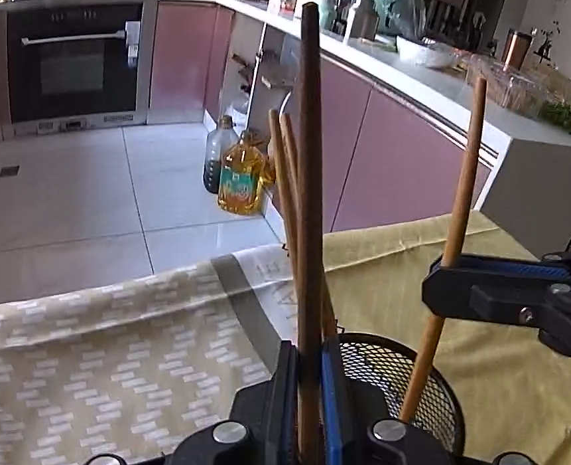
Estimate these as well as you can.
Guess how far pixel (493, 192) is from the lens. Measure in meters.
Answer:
0.690 m
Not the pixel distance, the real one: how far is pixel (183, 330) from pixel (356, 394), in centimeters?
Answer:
21.7 cm
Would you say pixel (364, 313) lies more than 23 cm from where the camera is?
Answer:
yep
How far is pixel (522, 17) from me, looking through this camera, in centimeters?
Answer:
359.8 cm
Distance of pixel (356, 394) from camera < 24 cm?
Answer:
yep
